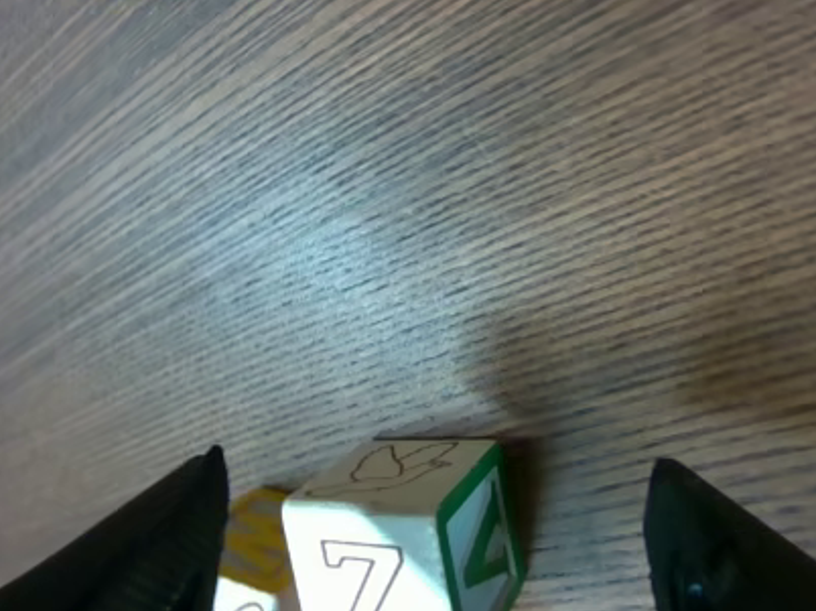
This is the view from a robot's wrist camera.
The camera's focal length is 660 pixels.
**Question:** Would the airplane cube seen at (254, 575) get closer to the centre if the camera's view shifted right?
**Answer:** no

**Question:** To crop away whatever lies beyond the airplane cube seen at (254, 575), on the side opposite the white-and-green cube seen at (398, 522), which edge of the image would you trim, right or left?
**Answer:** left

